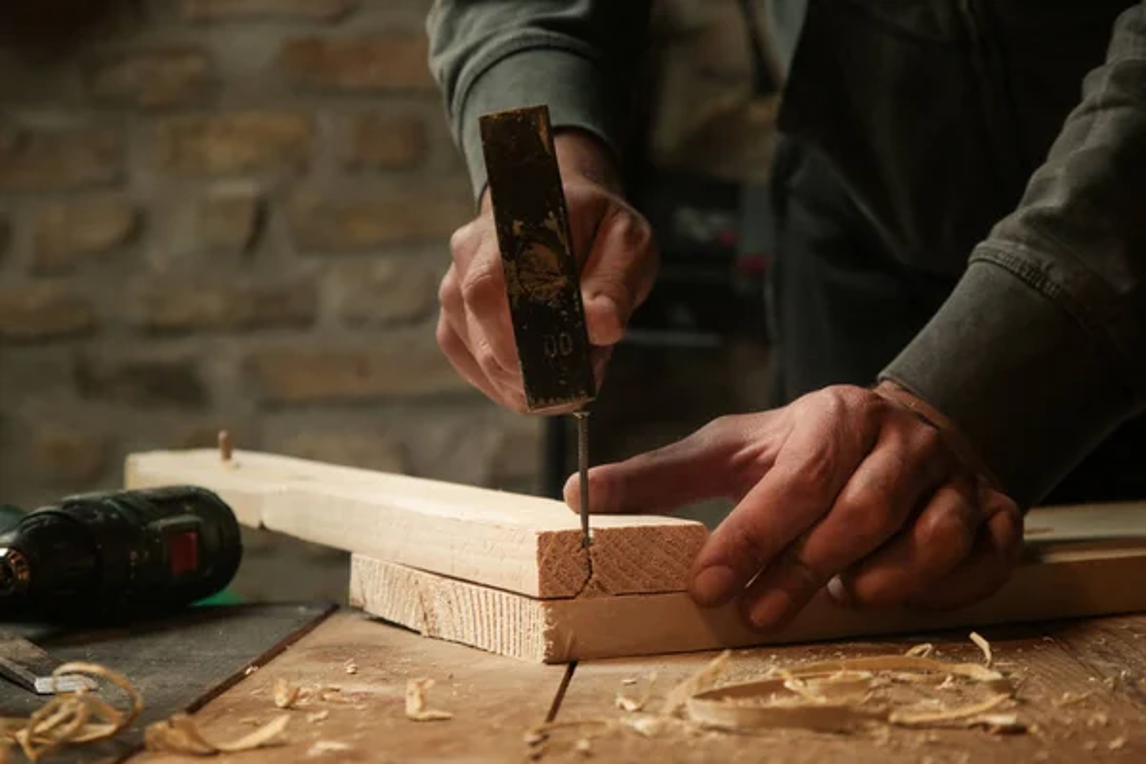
Question: How long is the brick at column 352, row 373 in actual size?
Answer: 0.7 feet.

Question: What is the distance between the camera and the brick at column 352, row 373?
Answer: 6.7 feet.

